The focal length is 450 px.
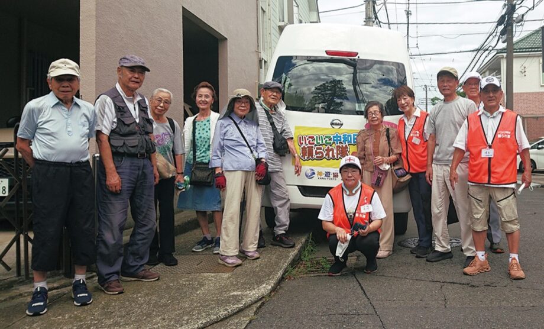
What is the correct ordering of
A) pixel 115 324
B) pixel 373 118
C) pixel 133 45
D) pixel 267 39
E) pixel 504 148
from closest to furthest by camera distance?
1. pixel 115 324
2. pixel 504 148
3. pixel 373 118
4. pixel 133 45
5. pixel 267 39

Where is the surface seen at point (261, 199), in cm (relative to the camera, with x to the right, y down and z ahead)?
(-12, 40, 502)

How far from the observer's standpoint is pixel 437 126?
4.75 metres

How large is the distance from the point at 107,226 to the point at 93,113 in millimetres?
960

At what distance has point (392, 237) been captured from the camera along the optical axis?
511 cm

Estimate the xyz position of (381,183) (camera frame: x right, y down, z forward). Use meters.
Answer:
(1.20, 0.20, 4.91)

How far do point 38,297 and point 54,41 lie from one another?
325 inches

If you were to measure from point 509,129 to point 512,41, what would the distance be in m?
14.5

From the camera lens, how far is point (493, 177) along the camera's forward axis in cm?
416

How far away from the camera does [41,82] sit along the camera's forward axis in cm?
976

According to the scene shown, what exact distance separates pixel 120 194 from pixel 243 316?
1484 millimetres

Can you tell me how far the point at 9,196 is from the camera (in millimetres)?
3912

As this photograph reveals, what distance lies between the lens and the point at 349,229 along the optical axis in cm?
432

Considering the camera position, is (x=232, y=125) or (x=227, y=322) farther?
(x=232, y=125)

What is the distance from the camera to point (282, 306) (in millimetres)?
3641

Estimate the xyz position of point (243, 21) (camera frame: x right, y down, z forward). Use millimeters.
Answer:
(-769, -3830, 11977)

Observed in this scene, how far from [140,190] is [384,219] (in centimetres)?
264

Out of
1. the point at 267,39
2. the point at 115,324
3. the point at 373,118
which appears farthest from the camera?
the point at 267,39

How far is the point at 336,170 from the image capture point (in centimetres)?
528

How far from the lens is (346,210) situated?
4.36 meters

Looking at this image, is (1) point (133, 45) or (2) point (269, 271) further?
(1) point (133, 45)

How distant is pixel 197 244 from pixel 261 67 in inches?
399

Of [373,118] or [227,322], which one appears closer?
[227,322]
